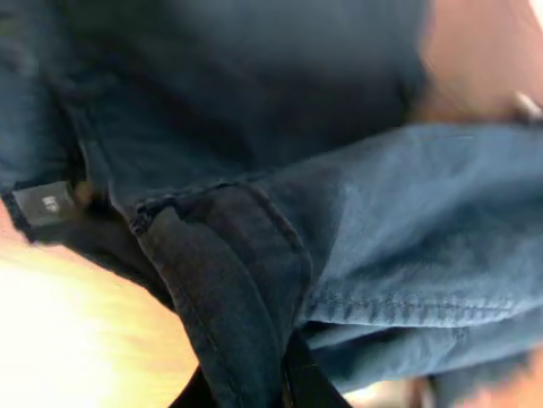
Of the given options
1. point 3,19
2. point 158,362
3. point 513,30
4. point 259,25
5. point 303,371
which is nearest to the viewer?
point 303,371

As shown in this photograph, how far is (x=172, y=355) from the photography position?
0.286 m

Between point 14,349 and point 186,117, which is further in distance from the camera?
point 186,117

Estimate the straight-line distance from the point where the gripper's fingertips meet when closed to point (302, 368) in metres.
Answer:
0.032

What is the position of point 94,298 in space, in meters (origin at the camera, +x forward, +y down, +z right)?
(0.246, 0.065, -0.121)

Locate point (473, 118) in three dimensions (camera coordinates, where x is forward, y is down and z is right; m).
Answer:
(0.550, -0.126, 0.298)

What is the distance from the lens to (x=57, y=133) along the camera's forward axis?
0.227 m

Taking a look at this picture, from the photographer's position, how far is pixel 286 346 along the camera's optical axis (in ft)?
0.243

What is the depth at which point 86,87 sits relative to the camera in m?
0.237

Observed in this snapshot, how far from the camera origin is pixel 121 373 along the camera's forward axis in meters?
0.262

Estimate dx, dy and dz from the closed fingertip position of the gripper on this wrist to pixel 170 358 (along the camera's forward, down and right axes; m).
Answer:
(0.190, 0.088, -0.075)

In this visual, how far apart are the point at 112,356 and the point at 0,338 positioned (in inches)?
2.82

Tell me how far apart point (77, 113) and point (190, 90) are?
8.4 cm

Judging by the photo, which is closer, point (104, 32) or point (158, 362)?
point (104, 32)

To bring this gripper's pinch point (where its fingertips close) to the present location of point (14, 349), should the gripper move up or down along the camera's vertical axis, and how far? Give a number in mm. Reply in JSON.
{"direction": "down", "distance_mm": 56}

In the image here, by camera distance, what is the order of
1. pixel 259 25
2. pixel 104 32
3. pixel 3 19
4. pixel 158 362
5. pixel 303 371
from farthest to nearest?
pixel 259 25 > pixel 158 362 > pixel 104 32 > pixel 3 19 > pixel 303 371

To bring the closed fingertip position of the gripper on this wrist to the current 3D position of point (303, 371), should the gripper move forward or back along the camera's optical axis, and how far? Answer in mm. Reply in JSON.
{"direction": "back", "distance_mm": 31}

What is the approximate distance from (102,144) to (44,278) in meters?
0.093

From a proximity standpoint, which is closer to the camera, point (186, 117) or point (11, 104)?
point (11, 104)

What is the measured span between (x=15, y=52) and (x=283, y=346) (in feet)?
0.768

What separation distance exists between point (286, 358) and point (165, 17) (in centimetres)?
26.2

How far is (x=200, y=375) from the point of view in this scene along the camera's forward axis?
0.062m

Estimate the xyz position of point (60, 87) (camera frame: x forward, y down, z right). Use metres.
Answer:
(0.227, -0.074, -0.134)

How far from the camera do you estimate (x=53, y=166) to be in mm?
225

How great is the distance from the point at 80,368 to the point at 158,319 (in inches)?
2.38

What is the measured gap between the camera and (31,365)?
0.226 meters

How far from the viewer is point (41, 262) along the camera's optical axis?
0.738ft
